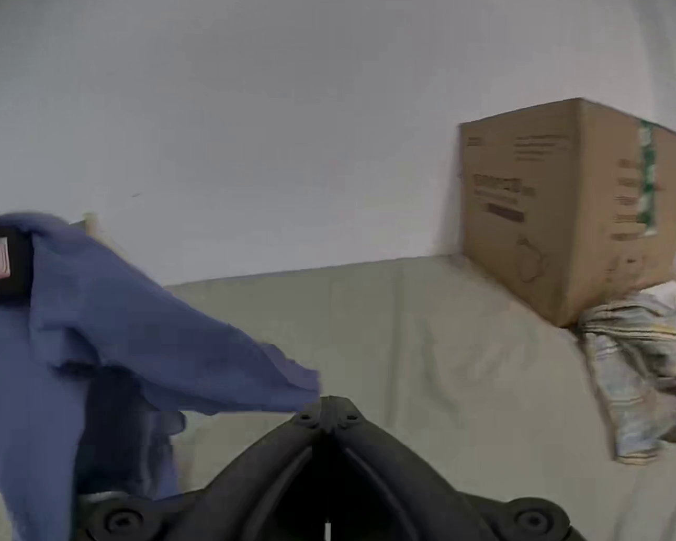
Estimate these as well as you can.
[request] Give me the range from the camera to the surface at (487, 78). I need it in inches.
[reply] Maybe 34.3 inches.
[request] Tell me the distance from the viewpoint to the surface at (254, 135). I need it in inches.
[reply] 37.0 inches or so.
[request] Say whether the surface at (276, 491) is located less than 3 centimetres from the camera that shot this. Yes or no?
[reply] No
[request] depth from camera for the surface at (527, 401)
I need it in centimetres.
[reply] About 37.9 centimetres.
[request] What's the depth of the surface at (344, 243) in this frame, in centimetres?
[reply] The camera is 108.5 centimetres from the surface at (344, 243).
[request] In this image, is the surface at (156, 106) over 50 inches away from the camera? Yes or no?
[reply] No
